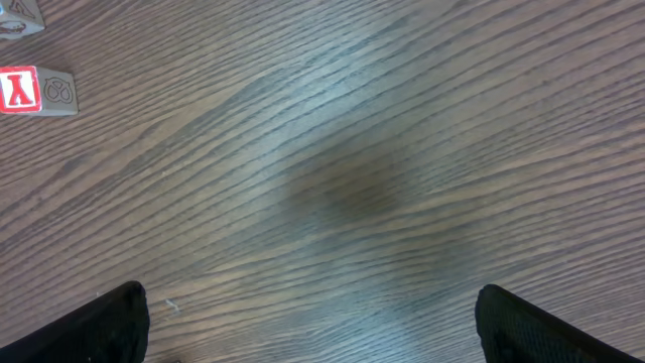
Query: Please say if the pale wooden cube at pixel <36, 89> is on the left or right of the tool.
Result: left
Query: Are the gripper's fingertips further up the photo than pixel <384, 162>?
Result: no
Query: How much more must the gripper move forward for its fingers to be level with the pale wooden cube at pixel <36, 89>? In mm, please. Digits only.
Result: 147
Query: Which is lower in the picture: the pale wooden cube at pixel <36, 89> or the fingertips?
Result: the fingertips
